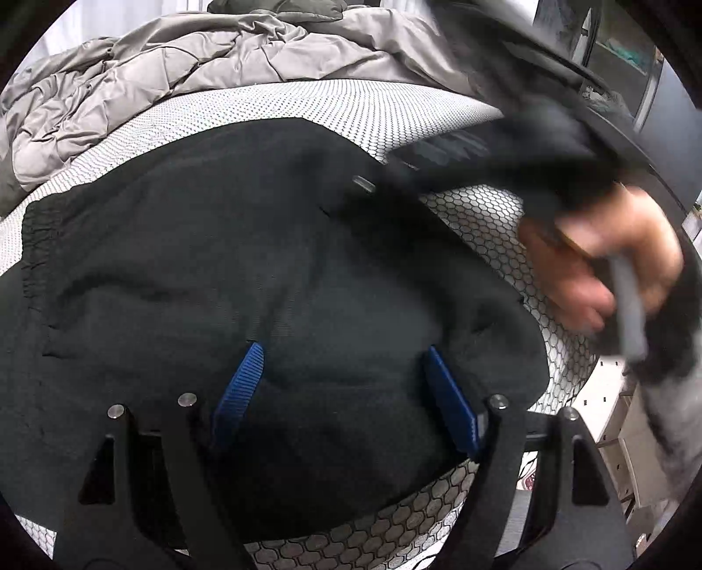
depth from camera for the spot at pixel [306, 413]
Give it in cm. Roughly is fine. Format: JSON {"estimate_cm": 11}
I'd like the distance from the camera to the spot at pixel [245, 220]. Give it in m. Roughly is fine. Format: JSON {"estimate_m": 0.18}
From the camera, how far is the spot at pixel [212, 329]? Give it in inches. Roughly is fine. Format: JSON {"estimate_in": 5}
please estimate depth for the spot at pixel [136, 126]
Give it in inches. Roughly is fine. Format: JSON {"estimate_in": 17}
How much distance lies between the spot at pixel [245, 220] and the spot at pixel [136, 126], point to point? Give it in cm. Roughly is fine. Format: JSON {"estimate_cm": 56}
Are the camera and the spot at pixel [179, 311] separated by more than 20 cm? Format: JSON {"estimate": false}
